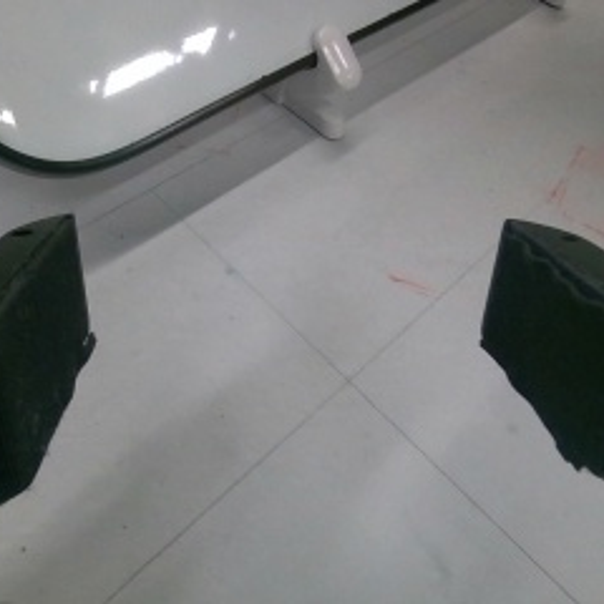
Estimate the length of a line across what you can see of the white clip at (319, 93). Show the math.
Real span ≈ 3.0 cm
Edge pixels: (303, 116), (351, 52)
Apparent span = √((351 - 303)² + (116 - 52)²) = 80 px
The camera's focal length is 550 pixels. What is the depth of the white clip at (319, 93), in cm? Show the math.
Depth = focal length × real span / apparent span = 550 × 3.0 / 80 = 20.6 cm
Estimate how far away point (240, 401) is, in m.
0.149
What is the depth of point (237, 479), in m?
0.138
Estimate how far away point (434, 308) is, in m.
0.174
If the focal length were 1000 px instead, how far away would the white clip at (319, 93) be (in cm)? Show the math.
Depth = focal length × real span / apparent span = 1000 × 3.0 / 80 = 37.5 cm
